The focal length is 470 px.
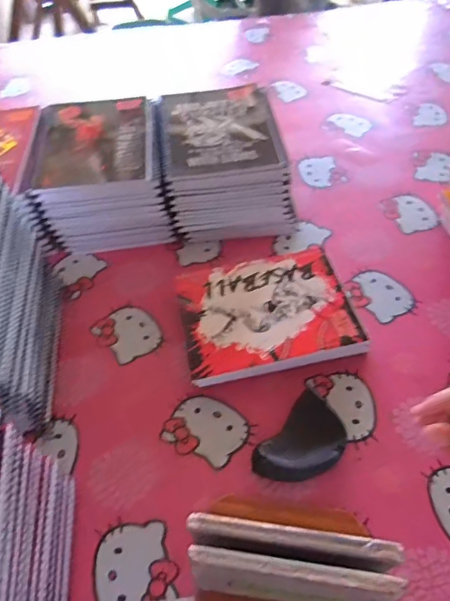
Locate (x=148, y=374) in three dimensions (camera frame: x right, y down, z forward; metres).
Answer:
(-0.090, 0.087, 0.548)

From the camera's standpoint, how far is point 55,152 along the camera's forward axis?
1.994 ft

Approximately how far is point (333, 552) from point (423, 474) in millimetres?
179

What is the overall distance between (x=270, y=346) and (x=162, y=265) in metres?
0.20

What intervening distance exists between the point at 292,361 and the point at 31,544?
29.2 centimetres

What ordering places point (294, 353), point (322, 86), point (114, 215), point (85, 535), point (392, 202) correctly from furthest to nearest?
point (322, 86) → point (392, 202) → point (114, 215) → point (294, 353) → point (85, 535)

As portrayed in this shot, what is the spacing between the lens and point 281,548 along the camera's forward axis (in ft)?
1.08

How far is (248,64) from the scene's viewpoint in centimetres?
98.7

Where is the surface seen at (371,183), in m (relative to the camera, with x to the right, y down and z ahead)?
(0.228, -0.182, 0.731)

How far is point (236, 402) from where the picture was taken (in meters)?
0.52

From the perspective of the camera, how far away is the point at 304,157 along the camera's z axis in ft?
2.56

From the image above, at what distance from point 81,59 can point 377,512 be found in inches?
42.05

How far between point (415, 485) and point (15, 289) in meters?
0.44

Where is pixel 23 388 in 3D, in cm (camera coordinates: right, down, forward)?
(-19.5, 8.5, 45.6)

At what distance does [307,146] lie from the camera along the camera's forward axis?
79.5cm

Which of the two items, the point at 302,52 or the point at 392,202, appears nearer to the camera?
the point at 392,202

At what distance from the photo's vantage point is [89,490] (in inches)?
18.38

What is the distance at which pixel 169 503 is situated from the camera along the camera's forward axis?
0.46 meters

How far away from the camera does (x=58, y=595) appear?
0.39 meters

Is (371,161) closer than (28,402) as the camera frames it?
No

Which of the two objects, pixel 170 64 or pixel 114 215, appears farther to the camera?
pixel 170 64

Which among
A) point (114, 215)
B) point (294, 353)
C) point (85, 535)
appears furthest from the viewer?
point (114, 215)

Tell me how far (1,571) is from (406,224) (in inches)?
24.31
